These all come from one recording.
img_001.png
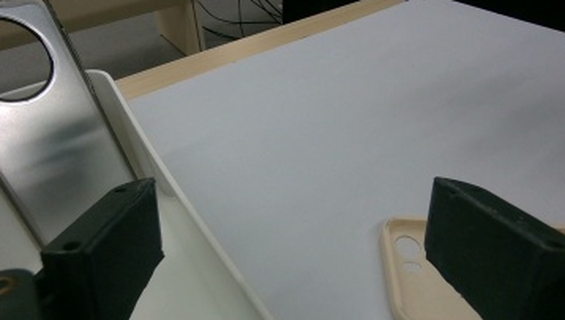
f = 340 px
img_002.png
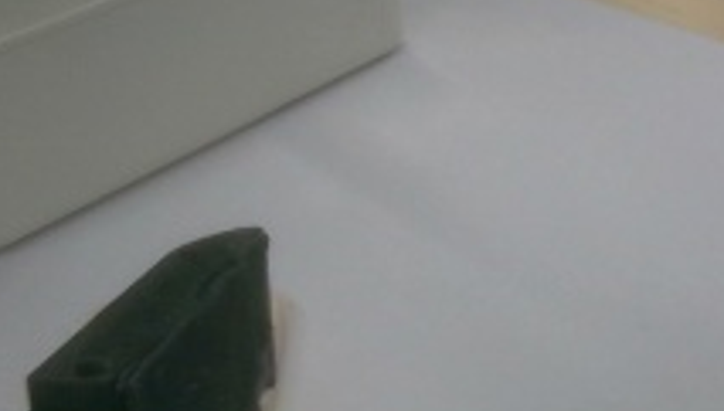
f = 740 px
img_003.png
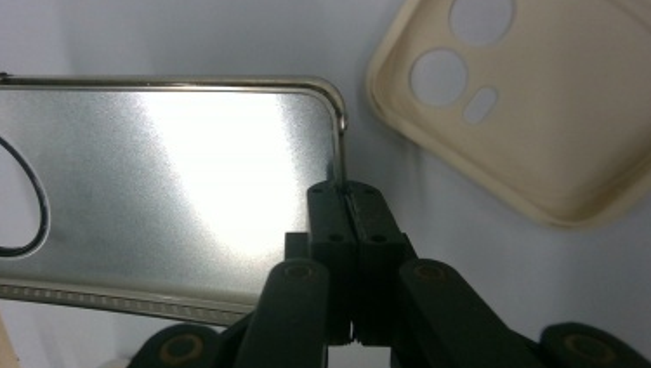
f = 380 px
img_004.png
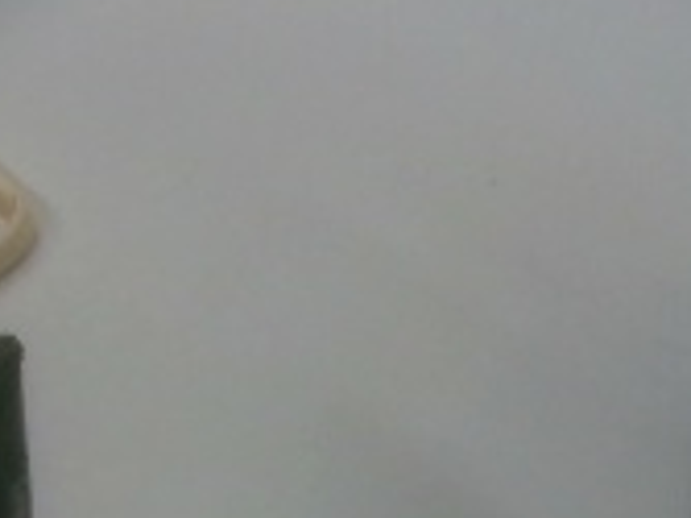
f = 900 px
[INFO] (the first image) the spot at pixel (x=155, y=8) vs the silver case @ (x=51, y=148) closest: silver case @ (x=51, y=148)
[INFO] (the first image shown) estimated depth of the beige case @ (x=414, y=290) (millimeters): 220
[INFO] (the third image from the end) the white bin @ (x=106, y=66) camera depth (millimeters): 359
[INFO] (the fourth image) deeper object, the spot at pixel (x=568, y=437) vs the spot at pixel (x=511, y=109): spot at pixel (x=511, y=109)
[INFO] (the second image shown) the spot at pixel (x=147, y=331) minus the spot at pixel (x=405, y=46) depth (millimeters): -392
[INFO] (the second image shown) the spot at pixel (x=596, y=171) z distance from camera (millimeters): 339
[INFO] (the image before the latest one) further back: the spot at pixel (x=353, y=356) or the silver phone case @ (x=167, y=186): spot at pixel (x=353, y=356)
